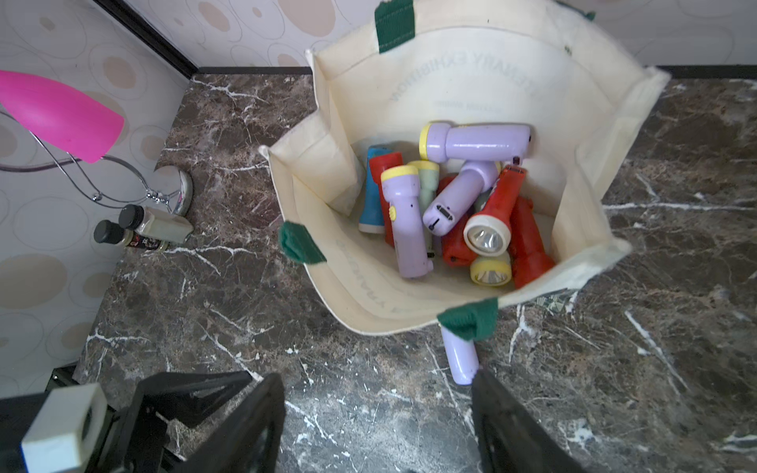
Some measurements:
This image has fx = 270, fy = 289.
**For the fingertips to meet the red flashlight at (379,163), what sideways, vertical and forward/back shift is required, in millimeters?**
right: 1; up: 12; forward: 283

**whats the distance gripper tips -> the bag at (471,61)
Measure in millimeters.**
276

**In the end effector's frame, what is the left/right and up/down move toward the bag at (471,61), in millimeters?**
right: 88; up: 113

